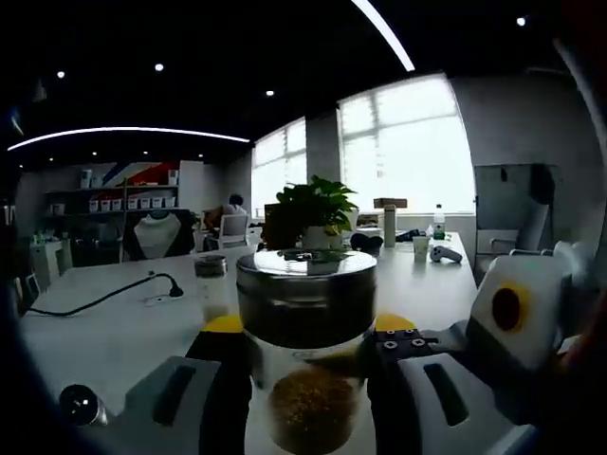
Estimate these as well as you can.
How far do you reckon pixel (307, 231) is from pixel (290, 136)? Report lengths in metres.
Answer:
3.024 m
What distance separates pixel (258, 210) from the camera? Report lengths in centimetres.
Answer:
409.1 cm
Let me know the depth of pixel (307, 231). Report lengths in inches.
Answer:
35.3 in
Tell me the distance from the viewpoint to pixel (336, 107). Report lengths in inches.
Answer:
103.1 in
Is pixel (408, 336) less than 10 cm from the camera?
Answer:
yes
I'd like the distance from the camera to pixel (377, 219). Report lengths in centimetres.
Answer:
185.0 cm
